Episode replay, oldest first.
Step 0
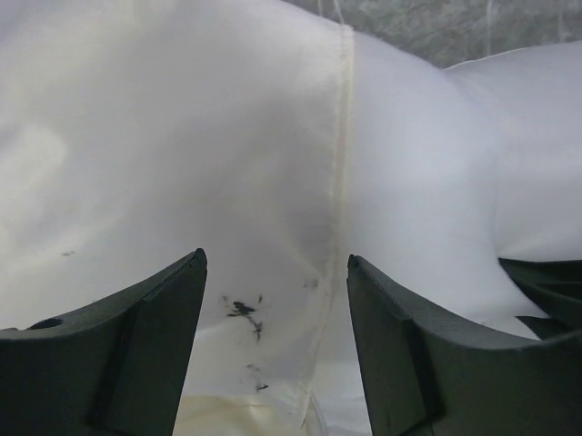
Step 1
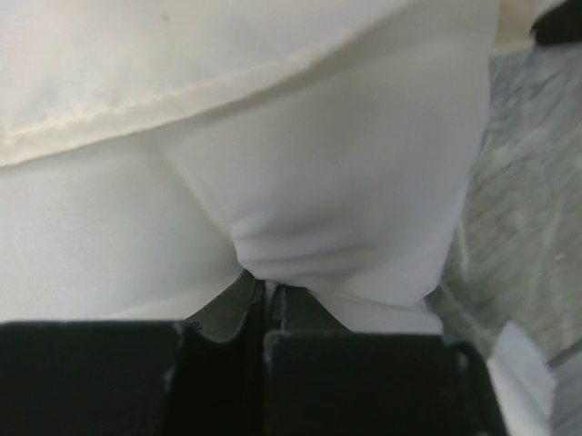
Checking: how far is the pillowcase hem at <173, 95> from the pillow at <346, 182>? 9 centimetres
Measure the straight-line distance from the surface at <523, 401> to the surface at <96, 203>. 34 centimetres
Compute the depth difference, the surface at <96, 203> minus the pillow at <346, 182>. 3 centimetres
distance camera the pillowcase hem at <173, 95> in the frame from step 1 17 centimetres
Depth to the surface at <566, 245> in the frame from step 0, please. 20 centimetres
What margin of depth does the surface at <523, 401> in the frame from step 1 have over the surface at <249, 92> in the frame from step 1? 13 centimetres
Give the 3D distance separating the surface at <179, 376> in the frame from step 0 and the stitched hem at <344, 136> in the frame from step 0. 12 centimetres
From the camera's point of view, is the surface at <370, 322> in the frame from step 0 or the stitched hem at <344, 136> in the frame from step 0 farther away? the stitched hem at <344, 136> in the frame from step 0
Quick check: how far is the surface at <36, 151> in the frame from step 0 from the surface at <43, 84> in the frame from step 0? 4 centimetres
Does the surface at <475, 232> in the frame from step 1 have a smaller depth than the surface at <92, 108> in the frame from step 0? nope
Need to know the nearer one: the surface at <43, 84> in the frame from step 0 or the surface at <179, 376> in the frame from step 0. the surface at <179, 376> in the frame from step 0
